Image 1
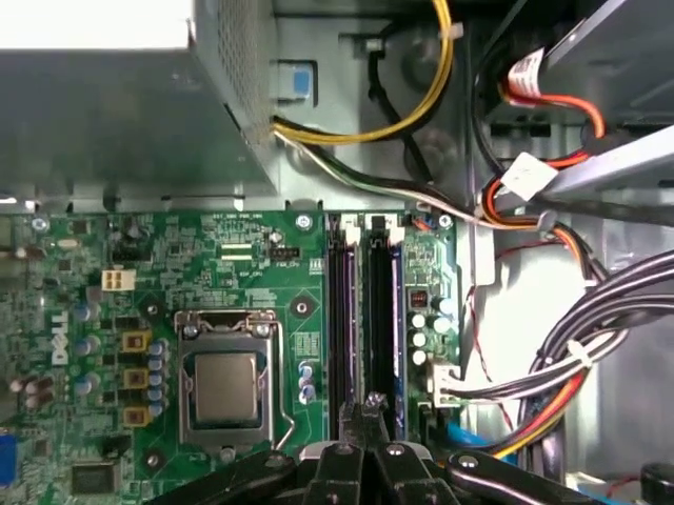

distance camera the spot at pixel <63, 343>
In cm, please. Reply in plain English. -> The spot at pixel <63, 343> appears at a camera distance of 20.7 centimetres.
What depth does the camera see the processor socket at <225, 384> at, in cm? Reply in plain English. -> The scene depth at the processor socket at <225, 384> is 20.4 centimetres.
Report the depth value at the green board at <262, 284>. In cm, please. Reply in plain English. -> The depth of the green board at <262, 284> is 21.2 centimetres.
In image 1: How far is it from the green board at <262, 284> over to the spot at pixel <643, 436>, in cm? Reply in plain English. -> distance from the green board at <262, 284> to the spot at pixel <643, 436> is roughly 23.3 centimetres
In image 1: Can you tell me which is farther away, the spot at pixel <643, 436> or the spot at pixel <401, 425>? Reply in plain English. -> Comparing the spot at pixel <401, 425> and the spot at pixel <643, 436>, the more distant object is the spot at pixel <643, 436>.
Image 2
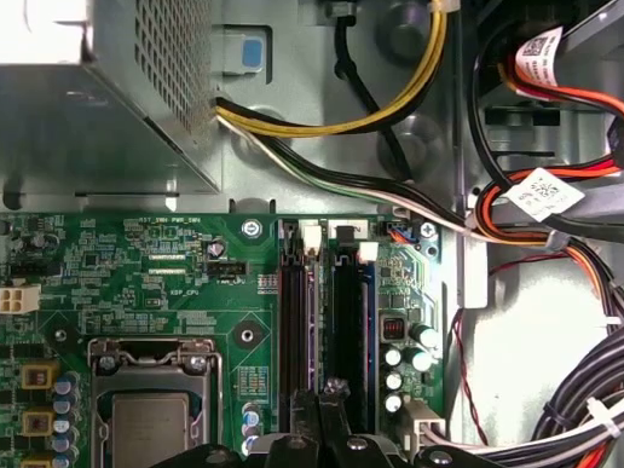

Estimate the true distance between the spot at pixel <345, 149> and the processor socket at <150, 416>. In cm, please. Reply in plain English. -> distance from the spot at pixel <345, 149> to the processor socket at <150, 416> is roughly 13.6 centimetres
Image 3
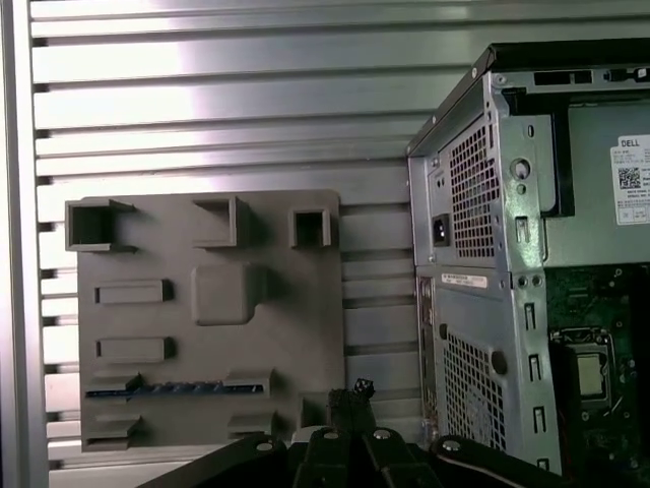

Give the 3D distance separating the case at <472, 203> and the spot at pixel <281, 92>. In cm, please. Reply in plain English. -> Between the case at <472, 203> and the spot at pixel <281, 92>, the distance is 19.3 centimetres.
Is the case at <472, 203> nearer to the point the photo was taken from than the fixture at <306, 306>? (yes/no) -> yes
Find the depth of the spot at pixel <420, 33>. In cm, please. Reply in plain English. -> Along the camera's viewing axis, the spot at pixel <420, 33> is 35.1 centimetres out.
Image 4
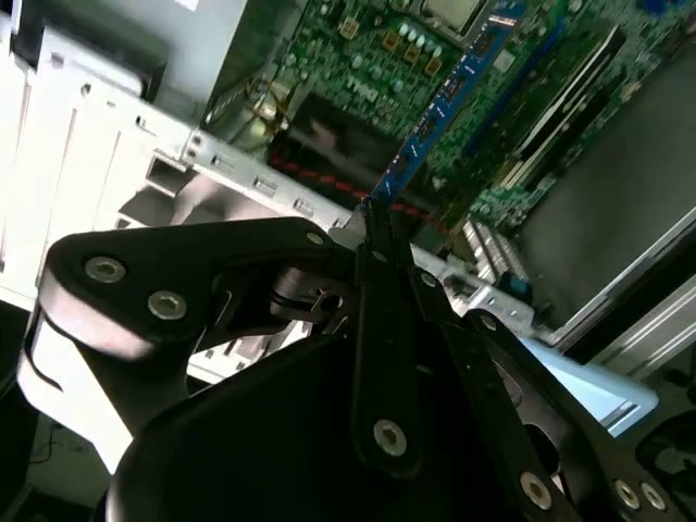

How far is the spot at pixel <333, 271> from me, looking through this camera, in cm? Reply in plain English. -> The scene depth at the spot at pixel <333, 271> is 11.8 centimetres.
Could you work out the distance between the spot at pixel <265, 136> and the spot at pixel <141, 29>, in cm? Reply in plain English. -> The distance separating the spot at pixel <265, 136> and the spot at pixel <141, 29> is roughly 9.2 centimetres.
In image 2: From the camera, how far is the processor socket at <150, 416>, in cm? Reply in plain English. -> Relative to the camera, the processor socket at <150, 416> sits at a depth of 18.5 centimetres.
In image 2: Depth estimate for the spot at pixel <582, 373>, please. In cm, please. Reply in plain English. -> The depth of the spot at pixel <582, 373> is 15.8 centimetres.
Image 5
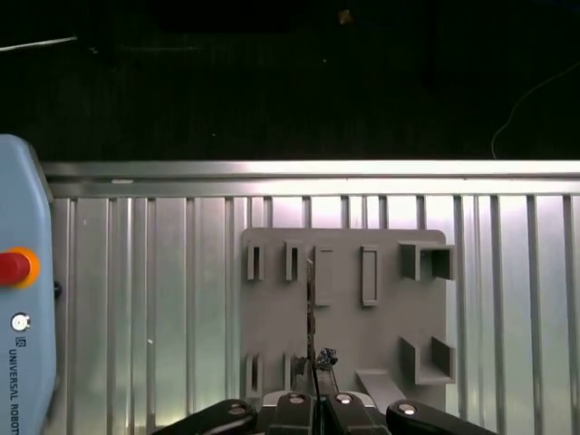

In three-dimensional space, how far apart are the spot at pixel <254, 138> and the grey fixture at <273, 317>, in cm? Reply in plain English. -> The distance of the spot at pixel <254, 138> from the grey fixture at <273, 317> is about 89.7 centimetres.
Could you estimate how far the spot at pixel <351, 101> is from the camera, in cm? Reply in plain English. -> The z-distance from the camera to the spot at pixel <351, 101> is 118.8 centimetres.
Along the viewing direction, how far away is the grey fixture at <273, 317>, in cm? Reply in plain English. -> Relative to the camera, the grey fixture at <273, 317> sits at a depth of 35.9 centimetres.
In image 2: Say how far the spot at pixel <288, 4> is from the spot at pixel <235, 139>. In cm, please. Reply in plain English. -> The spot at pixel <235, 139> lies at a distance from the spot at pixel <288, 4> of about 6.6 centimetres.
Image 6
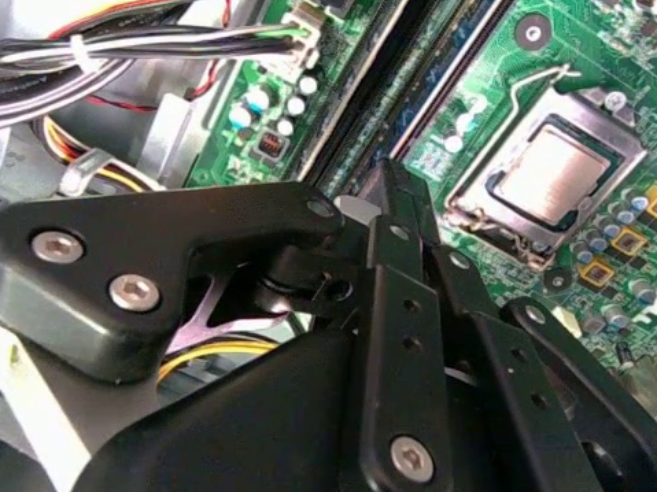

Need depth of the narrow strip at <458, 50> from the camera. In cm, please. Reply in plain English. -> Along the camera's viewing axis, the narrow strip at <458, 50> is 17.9 centimetres out.
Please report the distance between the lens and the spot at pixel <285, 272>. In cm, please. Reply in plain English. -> Along the camera's viewing axis, the spot at pixel <285, 272> is 11.1 centimetres out.
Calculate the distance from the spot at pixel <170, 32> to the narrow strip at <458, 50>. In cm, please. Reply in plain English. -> The segment joining the spot at pixel <170, 32> and the narrow strip at <458, 50> has a length of 9.4 centimetres.
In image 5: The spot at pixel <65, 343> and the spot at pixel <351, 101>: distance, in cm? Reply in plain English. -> The direct distance between the spot at pixel <65, 343> and the spot at pixel <351, 101> works out to 107.2 centimetres.
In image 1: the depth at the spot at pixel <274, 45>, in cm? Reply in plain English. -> The camera's distance to the spot at pixel <274, 45> comes out to 21.0 centimetres.
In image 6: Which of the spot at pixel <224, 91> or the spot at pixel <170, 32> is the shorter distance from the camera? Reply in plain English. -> In the comparison between the spot at pixel <224, 91> and the spot at pixel <170, 32>, the closer to the camera is the spot at pixel <170, 32>.
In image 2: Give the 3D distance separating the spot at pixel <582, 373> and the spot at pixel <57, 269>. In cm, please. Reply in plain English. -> The actual distance between the spot at pixel <582, 373> and the spot at pixel <57, 269> is close to 19.4 centimetres.
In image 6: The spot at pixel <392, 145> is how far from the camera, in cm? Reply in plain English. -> The z-distance from the camera to the spot at pixel <392, 145> is 19.6 centimetres.
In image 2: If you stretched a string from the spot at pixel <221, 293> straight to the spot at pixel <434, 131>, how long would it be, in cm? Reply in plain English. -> The segment joining the spot at pixel <221, 293> and the spot at pixel <434, 131> has a length of 11.6 centimetres.
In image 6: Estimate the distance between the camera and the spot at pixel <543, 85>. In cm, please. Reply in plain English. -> The estimated depth of the spot at pixel <543, 85> from the camera is 18.3 centimetres.
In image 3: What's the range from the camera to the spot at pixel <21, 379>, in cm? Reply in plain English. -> The spot at pixel <21, 379> sits 33.4 centimetres from the camera.
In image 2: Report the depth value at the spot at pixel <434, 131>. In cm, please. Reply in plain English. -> From where the picture was taken, the spot at pixel <434, 131> is about 21.4 centimetres away.
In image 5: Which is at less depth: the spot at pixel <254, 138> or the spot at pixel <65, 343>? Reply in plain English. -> Comparing the spot at pixel <254, 138> and the spot at pixel <65, 343>, the smaller distance from the camera belongs to the spot at pixel <65, 343>.
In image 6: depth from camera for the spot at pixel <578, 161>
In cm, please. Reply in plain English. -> The spot at pixel <578, 161> lies at roughly 19.2 centimetres from the camera.
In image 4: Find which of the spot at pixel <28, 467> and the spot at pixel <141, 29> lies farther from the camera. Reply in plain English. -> Of the spot at pixel <28, 467> and the spot at pixel <141, 29>, the more remote from the camera is the spot at pixel <28, 467>.
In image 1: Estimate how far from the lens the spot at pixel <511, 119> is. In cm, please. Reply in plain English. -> The spot at pixel <511, 119> is at a depth of 21.7 centimetres.
